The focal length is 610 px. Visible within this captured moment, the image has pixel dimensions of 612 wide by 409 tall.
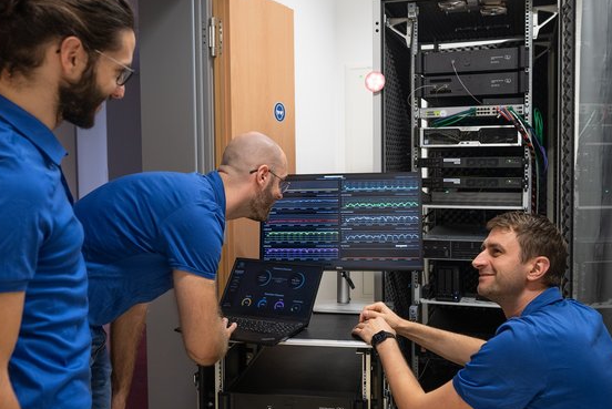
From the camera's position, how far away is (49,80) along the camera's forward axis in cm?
96

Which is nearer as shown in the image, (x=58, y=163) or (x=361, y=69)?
(x=58, y=163)

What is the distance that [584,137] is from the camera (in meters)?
2.00

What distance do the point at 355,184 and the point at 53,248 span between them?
5.09 ft

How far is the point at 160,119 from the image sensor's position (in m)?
2.29

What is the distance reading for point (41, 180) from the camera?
2.90 ft

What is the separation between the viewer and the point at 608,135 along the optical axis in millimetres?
1774

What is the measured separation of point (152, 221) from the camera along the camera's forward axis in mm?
1499

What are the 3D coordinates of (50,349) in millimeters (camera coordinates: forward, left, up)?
(960, 399, -227)

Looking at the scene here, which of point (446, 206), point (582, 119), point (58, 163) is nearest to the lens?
point (58, 163)

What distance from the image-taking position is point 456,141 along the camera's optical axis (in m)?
2.58

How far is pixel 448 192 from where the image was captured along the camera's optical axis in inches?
105

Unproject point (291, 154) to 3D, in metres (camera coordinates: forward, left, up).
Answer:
(2.74, 0.07, 0.22)

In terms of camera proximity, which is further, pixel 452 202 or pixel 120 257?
pixel 452 202

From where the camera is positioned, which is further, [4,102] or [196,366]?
[196,366]

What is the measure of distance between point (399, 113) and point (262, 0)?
797 millimetres

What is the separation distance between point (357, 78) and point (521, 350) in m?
2.82

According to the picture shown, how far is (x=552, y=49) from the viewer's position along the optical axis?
108 inches

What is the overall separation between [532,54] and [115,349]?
199cm

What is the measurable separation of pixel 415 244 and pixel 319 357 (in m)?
0.57

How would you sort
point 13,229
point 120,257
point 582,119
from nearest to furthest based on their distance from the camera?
point 13,229 → point 120,257 → point 582,119

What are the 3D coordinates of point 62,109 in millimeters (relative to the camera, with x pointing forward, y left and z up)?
(996, 393, 154)

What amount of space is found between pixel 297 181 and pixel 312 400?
34.6 inches
